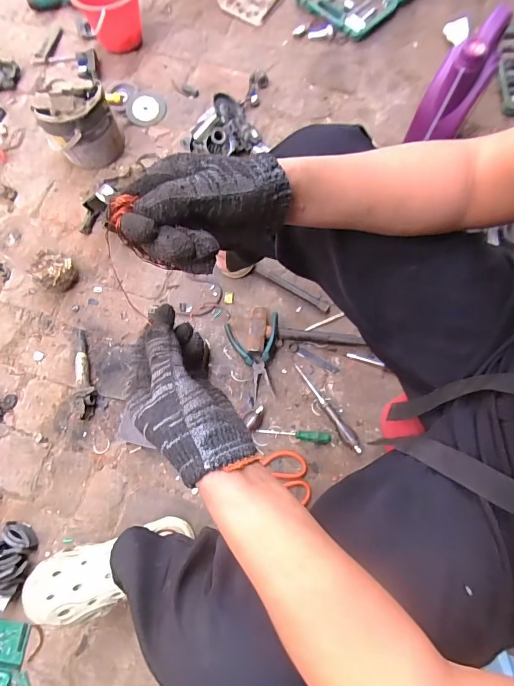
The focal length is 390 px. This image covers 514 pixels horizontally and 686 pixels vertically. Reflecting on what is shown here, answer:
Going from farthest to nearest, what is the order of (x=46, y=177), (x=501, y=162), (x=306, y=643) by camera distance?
(x=46, y=177) > (x=501, y=162) > (x=306, y=643)

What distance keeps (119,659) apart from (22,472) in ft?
1.24

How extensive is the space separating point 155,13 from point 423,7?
2.567 ft

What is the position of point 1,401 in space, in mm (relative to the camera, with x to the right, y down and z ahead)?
(-523, 119, 787)

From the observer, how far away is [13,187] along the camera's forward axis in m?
0.92

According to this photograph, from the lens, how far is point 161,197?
0.867ft

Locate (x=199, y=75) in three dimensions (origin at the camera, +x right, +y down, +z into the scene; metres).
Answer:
(-0.149, -0.691, 0.991)

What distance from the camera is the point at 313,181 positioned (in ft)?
1.06

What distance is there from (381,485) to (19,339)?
2.584ft

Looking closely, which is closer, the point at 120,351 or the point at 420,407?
the point at 420,407

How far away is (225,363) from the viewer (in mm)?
821

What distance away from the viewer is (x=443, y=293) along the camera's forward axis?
435mm

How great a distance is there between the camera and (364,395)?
0.81 meters

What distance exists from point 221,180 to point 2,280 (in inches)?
31.50

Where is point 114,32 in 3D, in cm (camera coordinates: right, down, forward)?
(-35.6, -77.5, 95.7)

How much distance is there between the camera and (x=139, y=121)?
0.98 m

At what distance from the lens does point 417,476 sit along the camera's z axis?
1.421 feet

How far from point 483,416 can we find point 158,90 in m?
1.05

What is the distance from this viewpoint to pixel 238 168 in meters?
0.28

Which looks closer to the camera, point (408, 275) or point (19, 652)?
point (408, 275)

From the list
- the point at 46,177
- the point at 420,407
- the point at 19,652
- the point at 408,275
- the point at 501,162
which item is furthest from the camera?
the point at 46,177

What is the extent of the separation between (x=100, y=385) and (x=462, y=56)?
93.6 cm

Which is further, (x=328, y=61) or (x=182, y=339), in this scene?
(x=328, y=61)
